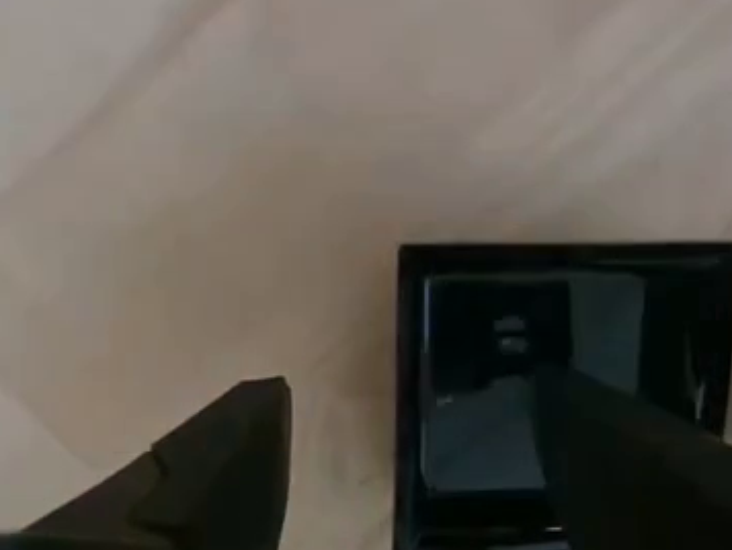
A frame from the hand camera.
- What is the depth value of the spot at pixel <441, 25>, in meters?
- I'd say 0.120 meters.
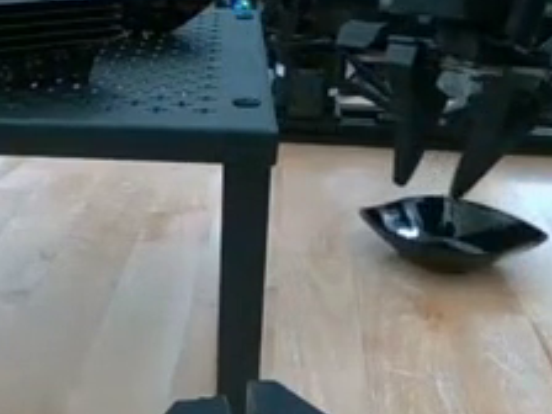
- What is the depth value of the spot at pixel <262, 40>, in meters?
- I'd say 0.387 meters.
